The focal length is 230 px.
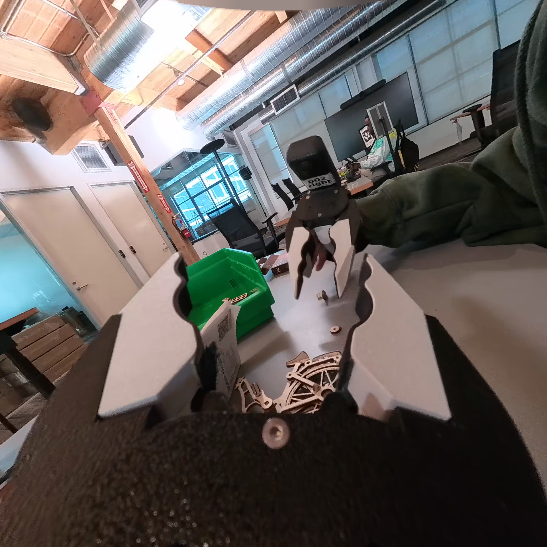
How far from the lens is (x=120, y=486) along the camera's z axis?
1.67 inches

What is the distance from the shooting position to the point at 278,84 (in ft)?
15.01

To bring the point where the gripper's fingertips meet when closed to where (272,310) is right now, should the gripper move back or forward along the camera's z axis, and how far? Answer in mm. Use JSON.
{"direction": "forward", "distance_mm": 197}

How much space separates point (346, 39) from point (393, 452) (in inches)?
235.17

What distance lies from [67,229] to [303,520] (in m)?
4.78

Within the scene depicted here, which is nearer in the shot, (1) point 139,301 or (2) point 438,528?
(2) point 438,528

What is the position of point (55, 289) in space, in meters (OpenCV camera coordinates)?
(-3.073, 0.219, 3.234)

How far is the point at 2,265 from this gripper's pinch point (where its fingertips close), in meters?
4.29

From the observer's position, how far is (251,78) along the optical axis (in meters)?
4.05

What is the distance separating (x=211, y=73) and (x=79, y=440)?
6145 mm

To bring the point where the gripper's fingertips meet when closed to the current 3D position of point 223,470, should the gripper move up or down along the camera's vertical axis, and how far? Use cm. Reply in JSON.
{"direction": "down", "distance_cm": 5.3}

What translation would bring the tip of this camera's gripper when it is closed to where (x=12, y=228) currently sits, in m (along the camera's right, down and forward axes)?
(-3.433, -0.582, 2.865)

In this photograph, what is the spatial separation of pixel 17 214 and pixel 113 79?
7.412ft

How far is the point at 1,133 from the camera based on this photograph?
3041 mm

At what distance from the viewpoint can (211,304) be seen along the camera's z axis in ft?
1.78

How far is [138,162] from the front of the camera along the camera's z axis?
132.32 inches

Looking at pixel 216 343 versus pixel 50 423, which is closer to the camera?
pixel 50 423

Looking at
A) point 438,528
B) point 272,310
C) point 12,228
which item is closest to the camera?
point 438,528

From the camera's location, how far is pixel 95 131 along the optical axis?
4205 mm

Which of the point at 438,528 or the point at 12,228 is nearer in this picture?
the point at 438,528

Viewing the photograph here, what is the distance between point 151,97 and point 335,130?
3633 millimetres

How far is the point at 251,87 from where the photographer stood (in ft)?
15.20

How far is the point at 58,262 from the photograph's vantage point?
3309 mm

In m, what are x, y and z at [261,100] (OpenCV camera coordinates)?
(-0.245, -3.677, 4.876)

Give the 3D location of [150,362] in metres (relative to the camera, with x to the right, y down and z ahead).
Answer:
(-0.036, 0.026, 0.068)

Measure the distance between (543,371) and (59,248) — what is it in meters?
4.65

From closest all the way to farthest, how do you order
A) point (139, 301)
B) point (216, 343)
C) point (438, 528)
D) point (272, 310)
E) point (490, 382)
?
point (438, 528)
point (139, 301)
point (490, 382)
point (216, 343)
point (272, 310)
